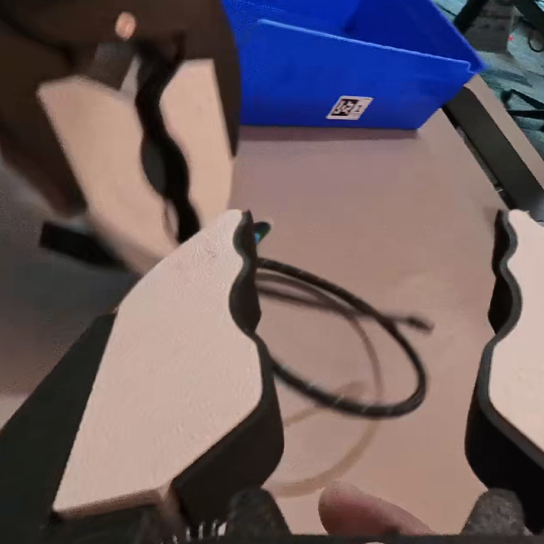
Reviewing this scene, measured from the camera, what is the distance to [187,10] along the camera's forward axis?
0.592 feet

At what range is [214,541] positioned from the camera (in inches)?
2.26

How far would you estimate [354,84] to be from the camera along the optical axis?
39.8 centimetres

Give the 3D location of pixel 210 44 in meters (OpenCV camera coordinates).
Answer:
(-0.022, -0.092, 0.193)

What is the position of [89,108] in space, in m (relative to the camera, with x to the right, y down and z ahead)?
(-0.058, -0.056, 0.173)

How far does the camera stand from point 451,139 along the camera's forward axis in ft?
1.789

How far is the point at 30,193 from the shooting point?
0.301 m

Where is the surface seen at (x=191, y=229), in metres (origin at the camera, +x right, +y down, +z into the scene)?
(-0.030, -0.019, 0.209)

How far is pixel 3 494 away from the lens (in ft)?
0.235

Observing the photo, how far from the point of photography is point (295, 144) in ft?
1.374

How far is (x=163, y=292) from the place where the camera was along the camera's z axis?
10.2 centimetres

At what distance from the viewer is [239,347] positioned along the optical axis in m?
0.086
